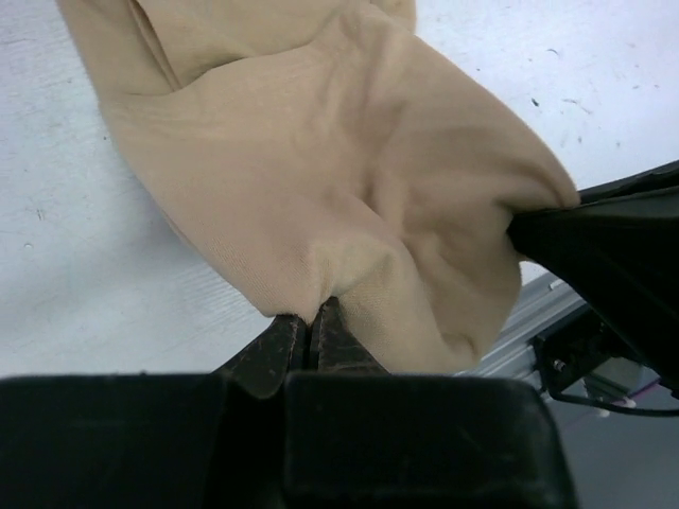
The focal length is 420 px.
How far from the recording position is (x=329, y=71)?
0.249 meters

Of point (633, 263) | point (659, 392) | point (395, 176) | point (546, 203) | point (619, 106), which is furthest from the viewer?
point (659, 392)

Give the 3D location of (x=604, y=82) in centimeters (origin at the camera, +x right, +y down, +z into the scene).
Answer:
(24.8, -16.1, 37.5)

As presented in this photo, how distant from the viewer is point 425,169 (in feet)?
0.618

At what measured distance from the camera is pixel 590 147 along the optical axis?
38.2 cm

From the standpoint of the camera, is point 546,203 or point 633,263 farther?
point 546,203

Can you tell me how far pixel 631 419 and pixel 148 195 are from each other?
0.565 m

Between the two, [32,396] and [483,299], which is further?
[483,299]

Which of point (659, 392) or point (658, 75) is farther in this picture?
point (659, 392)

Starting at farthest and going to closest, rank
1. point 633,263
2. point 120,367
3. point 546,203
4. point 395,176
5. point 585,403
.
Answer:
point 585,403 > point 120,367 > point 395,176 > point 546,203 > point 633,263

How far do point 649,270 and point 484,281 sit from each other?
0.052 meters

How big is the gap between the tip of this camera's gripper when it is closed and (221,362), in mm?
170

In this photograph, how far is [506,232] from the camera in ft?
0.530

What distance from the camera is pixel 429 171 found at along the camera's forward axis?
7.34 inches

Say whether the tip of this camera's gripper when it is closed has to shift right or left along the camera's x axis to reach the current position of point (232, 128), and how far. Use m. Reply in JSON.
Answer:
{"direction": "left", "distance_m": 0.050}

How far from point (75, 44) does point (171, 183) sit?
4.31 inches

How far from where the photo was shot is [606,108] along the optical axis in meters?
0.381

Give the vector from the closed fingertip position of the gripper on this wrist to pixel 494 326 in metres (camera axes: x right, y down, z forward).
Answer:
(0.069, 0.009, 0.011)

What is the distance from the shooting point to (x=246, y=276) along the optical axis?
131 millimetres

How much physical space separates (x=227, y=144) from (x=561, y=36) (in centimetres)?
30.7

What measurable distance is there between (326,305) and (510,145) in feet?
0.307

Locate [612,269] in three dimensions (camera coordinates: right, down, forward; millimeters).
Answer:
(91, 4, 133)

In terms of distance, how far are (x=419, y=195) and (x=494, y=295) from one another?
53 mm

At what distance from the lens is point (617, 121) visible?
0.389m

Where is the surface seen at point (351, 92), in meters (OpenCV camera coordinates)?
(0.012, -0.096, 0.241)

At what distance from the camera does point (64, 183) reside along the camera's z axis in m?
0.241

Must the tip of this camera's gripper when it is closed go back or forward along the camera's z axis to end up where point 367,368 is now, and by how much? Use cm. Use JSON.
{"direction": "back", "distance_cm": 6.7}
